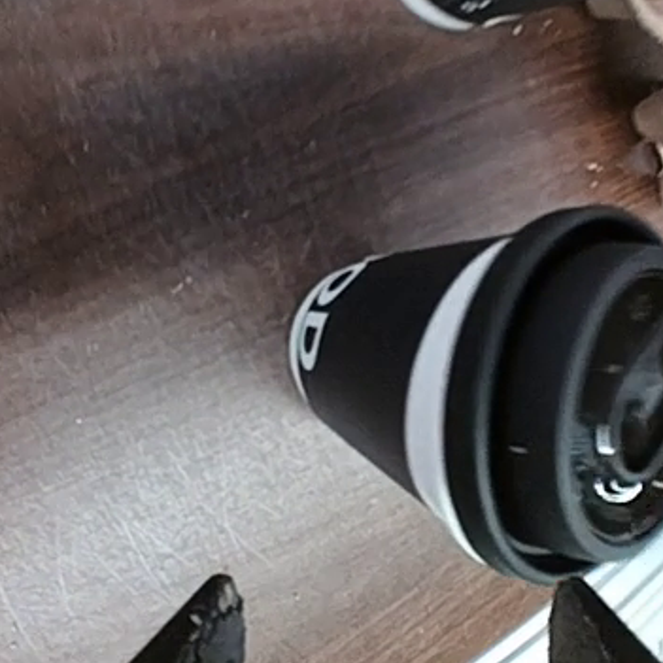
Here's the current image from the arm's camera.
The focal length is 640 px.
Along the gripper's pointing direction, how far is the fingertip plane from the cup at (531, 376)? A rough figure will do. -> 0.03 metres
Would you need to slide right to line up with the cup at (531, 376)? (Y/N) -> Y
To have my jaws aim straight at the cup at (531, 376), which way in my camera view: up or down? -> Up
